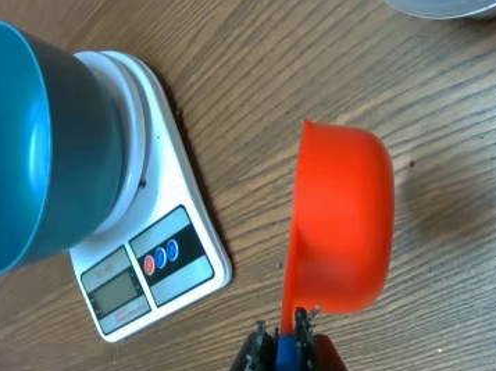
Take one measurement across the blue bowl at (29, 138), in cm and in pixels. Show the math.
Real span: about 13.6 cm
Opposite edges: (29, 35), (29, 261)
Span in pixels = 261 - 35 = 226 px
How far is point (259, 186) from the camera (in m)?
0.302
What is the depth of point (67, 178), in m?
0.265
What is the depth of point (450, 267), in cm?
23.4
